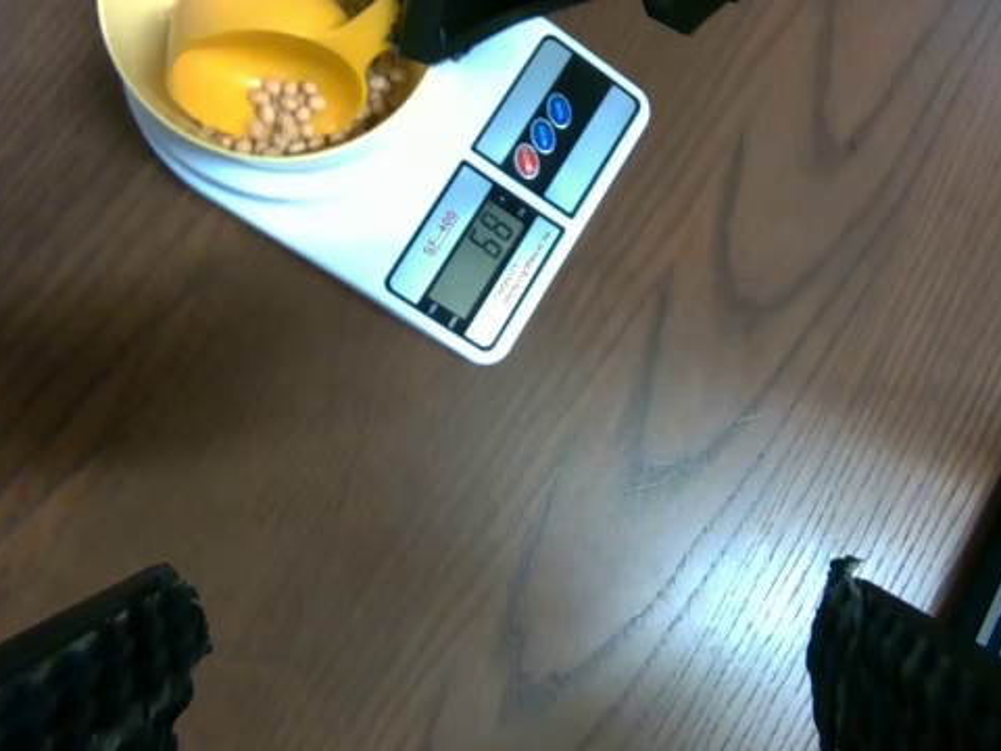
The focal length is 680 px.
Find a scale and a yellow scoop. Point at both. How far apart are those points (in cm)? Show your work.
Scale: at (445, 217), depth ≈ 29.9 cm
Yellow scoop: at (240, 40), depth ≈ 21.2 cm
Gap in the image plane ≈ 6.7 cm
Depth gap = 29.9 - 21.2 = 8.7 cm
Distance = √(gap in the image plane² + depth gap²) = √(6.7² + 8.7²) = 11.0 cm
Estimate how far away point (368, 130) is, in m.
0.243
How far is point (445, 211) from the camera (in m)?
0.299
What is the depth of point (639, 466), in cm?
31.9
